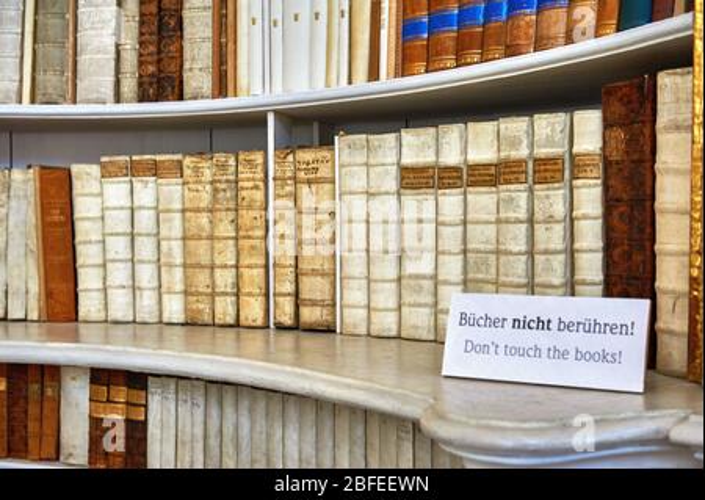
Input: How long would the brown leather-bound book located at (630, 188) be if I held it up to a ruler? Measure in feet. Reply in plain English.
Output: The overall length of the brown leather-bound book located at (630, 188) works out to 1.0 feet.
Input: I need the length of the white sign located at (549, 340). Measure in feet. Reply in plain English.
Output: The estimate for the length of the white sign located at (549, 340) is 0.7 feet.
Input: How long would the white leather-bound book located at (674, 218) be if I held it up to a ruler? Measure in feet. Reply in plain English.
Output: At its longest, the white leather-bound book located at (674, 218) measures roughly 1.1 feet.
